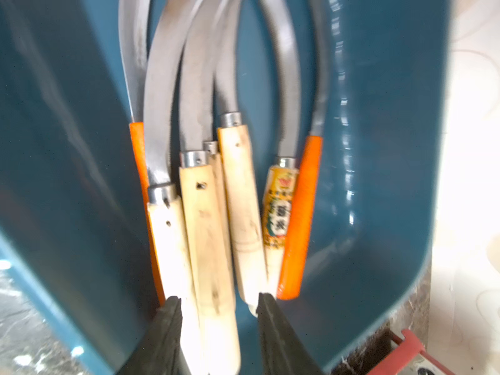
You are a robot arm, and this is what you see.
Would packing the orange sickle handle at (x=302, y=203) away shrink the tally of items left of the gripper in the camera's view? no
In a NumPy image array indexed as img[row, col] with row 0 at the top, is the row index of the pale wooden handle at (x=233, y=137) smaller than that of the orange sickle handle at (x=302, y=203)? yes
